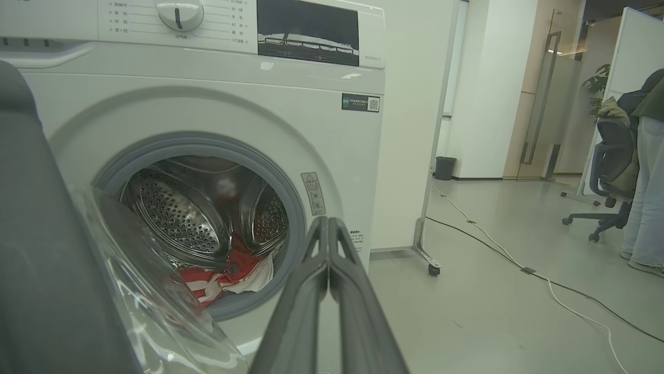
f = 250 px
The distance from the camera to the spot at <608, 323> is 0.92 m.
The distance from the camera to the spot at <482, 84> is 3.00 m.
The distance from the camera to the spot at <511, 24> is 2.82 m.
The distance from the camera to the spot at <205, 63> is 0.32 m.
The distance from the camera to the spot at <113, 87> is 0.30 m.
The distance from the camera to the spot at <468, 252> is 1.47 m.
